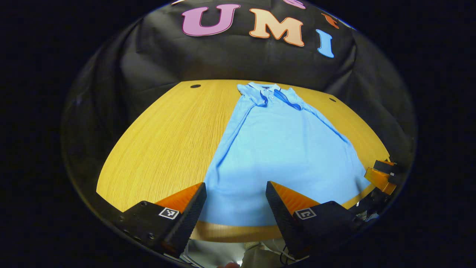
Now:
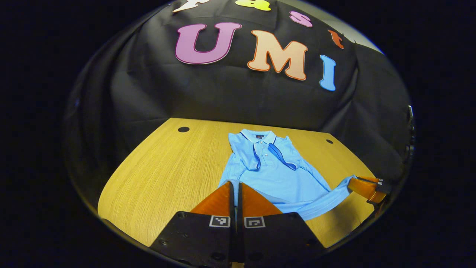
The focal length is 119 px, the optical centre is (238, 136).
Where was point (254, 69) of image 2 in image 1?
[255, 36]
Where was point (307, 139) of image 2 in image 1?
[310, 95]
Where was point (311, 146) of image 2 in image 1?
[314, 99]
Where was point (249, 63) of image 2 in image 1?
[250, 32]
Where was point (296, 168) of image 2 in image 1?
[300, 109]
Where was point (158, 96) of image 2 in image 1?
[169, 65]
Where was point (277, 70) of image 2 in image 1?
[276, 37]
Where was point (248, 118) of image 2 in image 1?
[254, 77]
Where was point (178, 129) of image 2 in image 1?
[190, 86]
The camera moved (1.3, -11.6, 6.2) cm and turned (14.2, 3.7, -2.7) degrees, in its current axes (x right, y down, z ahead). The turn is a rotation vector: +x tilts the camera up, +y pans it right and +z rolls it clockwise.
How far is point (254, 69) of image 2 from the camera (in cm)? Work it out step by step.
Same point in image 1: (255, 36)
Lens distortion: too large to triangulate
Estimated depth ≈ 47.5 cm
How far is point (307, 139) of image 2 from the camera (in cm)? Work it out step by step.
Same point in image 1: (310, 95)
Lens distortion: too large to triangulate
Estimated depth ≈ 53.0 cm
